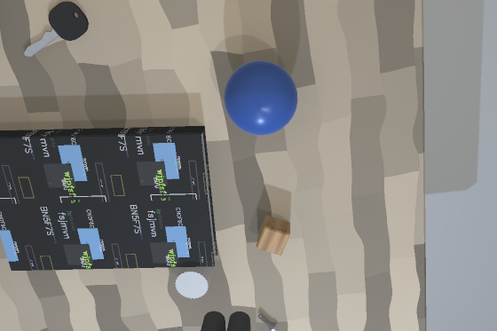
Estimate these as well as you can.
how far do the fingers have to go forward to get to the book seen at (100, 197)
Approximately 26.7 centimetres

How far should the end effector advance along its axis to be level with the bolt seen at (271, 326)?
Approximately 28.4 centimetres

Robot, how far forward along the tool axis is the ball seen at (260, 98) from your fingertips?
Approximately 23.1 centimetres

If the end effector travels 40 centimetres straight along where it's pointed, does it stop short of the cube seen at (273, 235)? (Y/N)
N

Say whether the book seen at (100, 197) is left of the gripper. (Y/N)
Y

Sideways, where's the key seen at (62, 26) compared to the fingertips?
16.3 centimetres left

